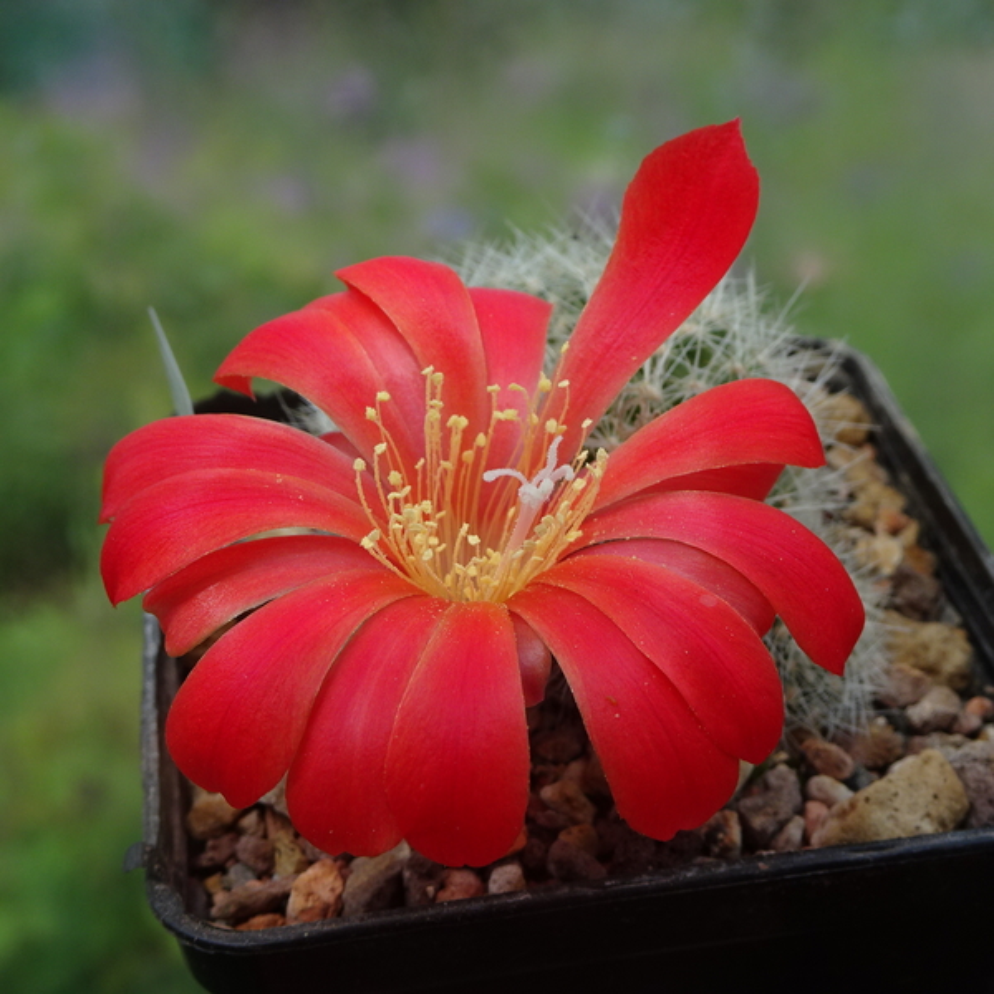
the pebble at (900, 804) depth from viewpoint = 12 cm
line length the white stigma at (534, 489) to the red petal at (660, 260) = 2 cm
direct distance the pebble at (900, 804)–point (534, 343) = 4 cm
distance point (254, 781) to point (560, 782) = 3 cm
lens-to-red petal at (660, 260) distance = 12 cm
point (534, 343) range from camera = 13 cm
